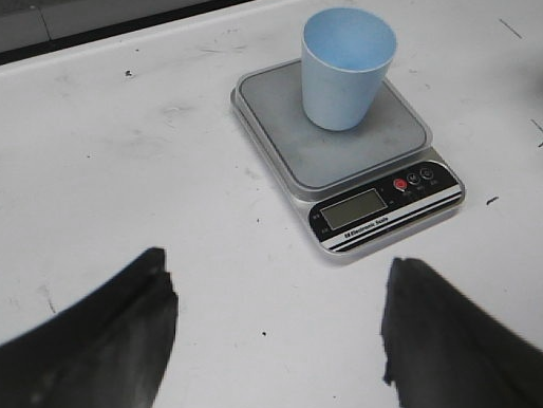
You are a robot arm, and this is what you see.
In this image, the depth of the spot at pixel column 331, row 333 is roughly fifteen inches.
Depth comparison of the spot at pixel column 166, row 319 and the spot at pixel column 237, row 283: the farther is the spot at pixel column 237, row 283.
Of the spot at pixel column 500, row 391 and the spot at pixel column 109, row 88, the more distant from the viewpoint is the spot at pixel column 109, row 88.
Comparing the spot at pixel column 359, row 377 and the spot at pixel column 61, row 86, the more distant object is the spot at pixel column 61, row 86.
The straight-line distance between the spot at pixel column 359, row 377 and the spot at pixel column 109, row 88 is fourteen inches.
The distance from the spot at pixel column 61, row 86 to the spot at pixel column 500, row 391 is twenty inches.
